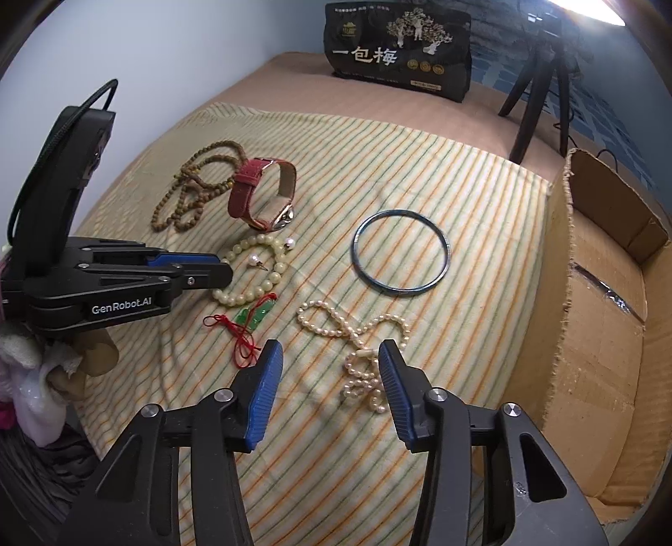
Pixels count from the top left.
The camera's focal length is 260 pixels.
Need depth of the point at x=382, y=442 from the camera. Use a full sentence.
In camera coordinates, the point at x=382, y=442 has a depth of 4.7 in.
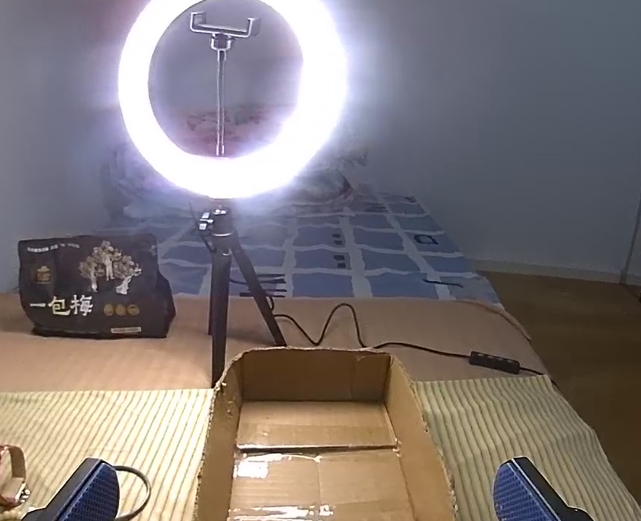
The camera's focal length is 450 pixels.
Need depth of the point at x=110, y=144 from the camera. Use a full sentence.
In camera coordinates, the point at x=110, y=144 has a depth of 47.7 in.
